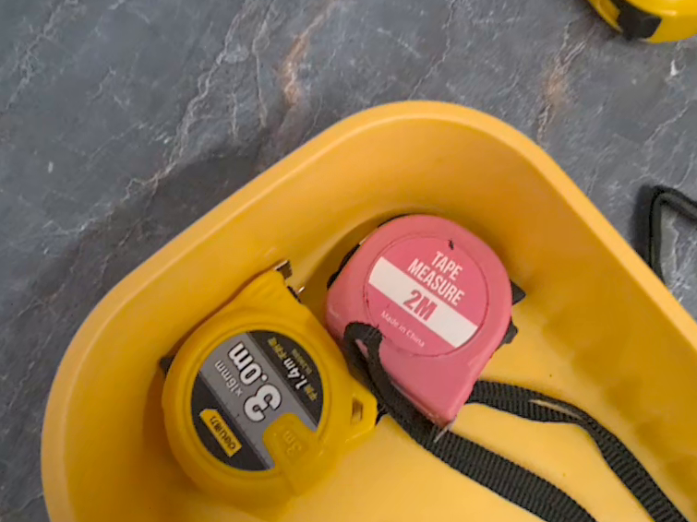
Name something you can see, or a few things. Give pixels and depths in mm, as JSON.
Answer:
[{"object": "yellow tape measure", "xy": [260, 407], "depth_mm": 187}, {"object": "pink tape measure", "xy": [424, 312], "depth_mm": 205}]

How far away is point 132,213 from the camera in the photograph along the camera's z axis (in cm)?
24.3

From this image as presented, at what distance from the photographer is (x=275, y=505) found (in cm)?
18.2

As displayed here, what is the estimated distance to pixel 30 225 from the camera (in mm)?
241

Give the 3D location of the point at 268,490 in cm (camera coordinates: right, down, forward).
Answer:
(-2.3, 6.3, 18.1)

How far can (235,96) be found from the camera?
258 millimetres

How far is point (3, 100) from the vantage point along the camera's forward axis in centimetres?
25.5

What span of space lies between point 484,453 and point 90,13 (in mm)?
229

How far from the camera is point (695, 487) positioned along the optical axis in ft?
0.66

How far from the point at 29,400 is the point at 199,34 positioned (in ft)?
0.49

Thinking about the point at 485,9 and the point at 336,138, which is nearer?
the point at 336,138

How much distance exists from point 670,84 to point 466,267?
134mm

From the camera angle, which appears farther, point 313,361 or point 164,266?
point 313,361

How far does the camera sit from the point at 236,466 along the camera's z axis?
18.2 cm

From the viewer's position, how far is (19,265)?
23.6 centimetres

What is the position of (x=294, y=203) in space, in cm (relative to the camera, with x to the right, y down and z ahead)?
(-1.5, -1.6, 18.6)

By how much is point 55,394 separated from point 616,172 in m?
0.22

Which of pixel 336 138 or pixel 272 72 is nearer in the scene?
pixel 336 138
